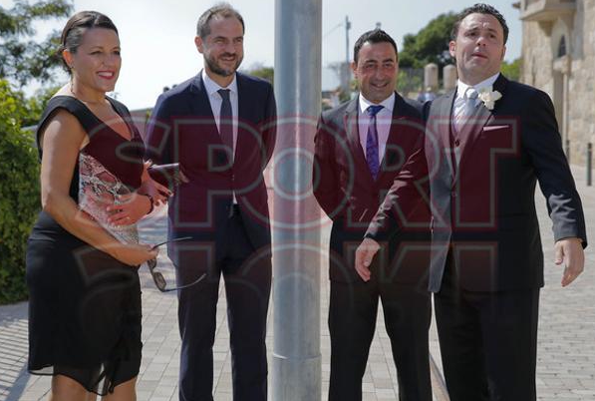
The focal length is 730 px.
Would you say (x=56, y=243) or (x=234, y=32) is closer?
(x=56, y=243)

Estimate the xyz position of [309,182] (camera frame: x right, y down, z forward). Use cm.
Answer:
(6, -10, 380)

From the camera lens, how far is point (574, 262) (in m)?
2.78

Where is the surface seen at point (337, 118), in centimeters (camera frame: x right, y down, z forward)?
(20, -40, 357)

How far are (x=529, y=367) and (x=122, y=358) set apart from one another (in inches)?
66.1

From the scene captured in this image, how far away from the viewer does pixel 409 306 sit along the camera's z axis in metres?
3.49

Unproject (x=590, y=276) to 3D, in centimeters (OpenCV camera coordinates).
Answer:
(323, 84, 806)

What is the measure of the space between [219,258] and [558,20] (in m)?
25.5

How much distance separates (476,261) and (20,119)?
4896 mm

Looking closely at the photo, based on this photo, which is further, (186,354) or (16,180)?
(16,180)

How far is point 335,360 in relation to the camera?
3.60m

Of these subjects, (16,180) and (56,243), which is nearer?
(56,243)

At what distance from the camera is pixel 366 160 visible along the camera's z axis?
3.49 m

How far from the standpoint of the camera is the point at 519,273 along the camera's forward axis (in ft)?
9.92

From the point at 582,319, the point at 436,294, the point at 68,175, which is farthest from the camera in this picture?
the point at 582,319

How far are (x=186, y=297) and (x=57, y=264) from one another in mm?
936

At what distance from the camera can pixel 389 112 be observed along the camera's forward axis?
3528 mm

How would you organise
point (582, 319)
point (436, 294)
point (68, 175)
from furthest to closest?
point (582, 319), point (436, 294), point (68, 175)

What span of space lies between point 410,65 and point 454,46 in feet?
244

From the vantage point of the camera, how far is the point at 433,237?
3.26 meters

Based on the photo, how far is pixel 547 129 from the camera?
2976mm

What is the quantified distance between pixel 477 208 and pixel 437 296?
18.0 inches

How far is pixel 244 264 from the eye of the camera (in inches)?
142
